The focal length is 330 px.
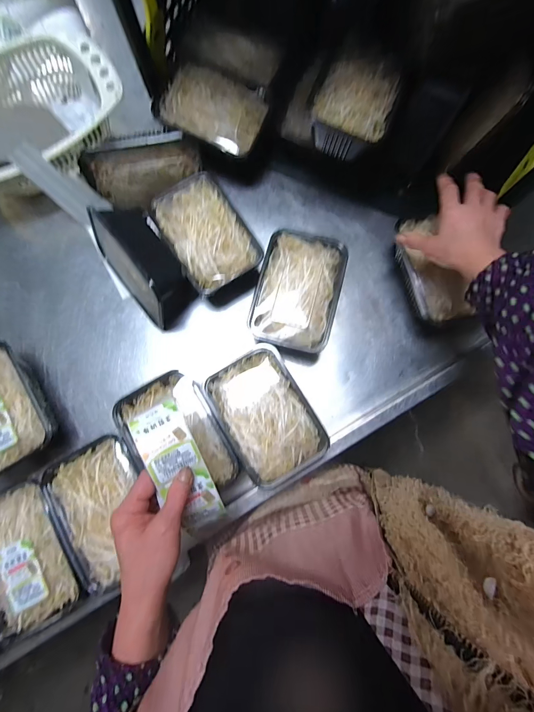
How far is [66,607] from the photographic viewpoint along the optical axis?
428mm

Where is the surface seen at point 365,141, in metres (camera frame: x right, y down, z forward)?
(0.139, -0.303, 0.468)

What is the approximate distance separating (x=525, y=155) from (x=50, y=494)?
80.8cm

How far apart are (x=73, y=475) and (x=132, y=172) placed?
17.85 inches

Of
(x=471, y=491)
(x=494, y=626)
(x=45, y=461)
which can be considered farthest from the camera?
(x=471, y=491)

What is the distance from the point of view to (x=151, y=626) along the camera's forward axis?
29.4cm

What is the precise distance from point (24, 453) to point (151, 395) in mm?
190

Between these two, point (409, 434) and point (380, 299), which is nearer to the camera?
point (380, 299)

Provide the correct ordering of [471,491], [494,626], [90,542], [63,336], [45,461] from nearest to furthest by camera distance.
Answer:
[494,626]
[90,542]
[45,461]
[63,336]
[471,491]

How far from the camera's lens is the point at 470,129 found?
19.35 inches

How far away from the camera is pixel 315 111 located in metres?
0.466

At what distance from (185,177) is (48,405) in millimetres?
422

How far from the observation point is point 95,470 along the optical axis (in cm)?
45.0

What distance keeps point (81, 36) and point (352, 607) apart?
2.752 ft

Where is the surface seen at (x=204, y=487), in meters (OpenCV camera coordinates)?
(-0.068, 0.143, 0.361)

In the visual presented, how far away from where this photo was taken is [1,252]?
550 millimetres

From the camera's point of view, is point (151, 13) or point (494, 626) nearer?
point (494, 626)

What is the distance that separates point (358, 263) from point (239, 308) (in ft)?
0.723

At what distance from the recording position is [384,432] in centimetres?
121.5

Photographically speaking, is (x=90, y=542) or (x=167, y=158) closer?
(x=90, y=542)

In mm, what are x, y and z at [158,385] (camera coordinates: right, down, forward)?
(-158, 43, 481)

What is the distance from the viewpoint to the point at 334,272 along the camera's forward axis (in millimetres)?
511

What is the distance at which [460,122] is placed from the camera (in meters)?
0.494
